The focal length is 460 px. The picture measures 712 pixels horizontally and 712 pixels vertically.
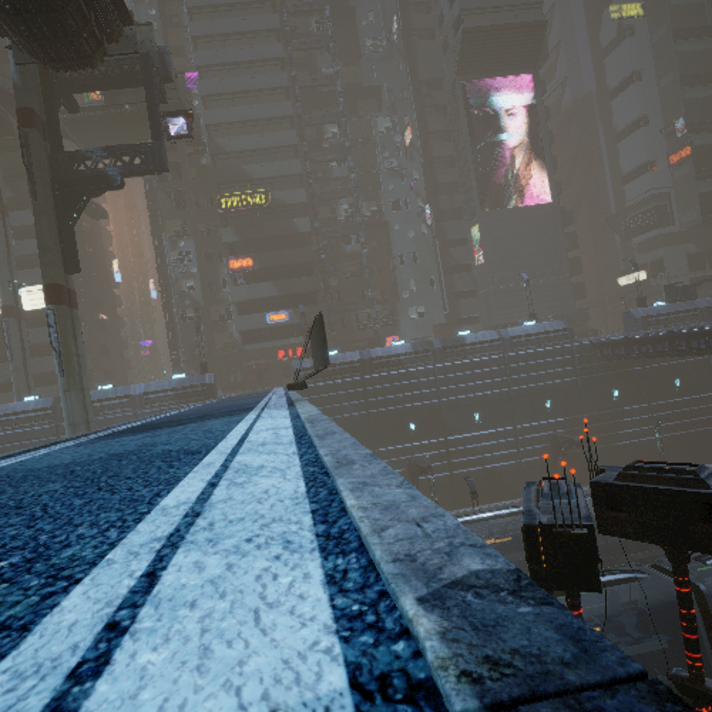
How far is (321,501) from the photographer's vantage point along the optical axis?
1.87 m

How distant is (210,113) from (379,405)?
34.0 meters

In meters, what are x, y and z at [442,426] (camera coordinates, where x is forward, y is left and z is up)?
(38.03, -6.89, -5.84)

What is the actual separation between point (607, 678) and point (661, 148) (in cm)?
8045

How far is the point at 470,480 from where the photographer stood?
2565 centimetres

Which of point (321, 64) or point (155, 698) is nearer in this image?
point (155, 698)

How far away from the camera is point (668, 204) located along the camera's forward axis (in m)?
65.4

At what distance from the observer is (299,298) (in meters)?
46.4

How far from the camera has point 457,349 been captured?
38840 millimetres

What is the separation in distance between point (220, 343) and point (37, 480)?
150 feet

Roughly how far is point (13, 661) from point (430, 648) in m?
0.86

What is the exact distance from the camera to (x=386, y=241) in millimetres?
53661

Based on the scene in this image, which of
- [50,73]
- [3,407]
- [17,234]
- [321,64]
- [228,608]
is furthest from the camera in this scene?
[321,64]

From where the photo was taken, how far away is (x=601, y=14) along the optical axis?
2712 inches

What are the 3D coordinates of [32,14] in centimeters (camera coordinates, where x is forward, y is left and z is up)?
(1687, 1243, 1303)

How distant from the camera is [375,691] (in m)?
0.73

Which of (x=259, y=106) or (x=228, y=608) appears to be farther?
(x=259, y=106)

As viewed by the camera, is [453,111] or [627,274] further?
[627,274]

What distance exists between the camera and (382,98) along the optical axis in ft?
173

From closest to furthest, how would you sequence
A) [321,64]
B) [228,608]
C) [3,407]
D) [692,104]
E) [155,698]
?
[155,698], [228,608], [3,407], [321,64], [692,104]

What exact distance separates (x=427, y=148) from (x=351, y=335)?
2371cm

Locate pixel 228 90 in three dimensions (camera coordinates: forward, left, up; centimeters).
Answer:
(4606, 1306, 2677)

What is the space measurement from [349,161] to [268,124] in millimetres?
9063
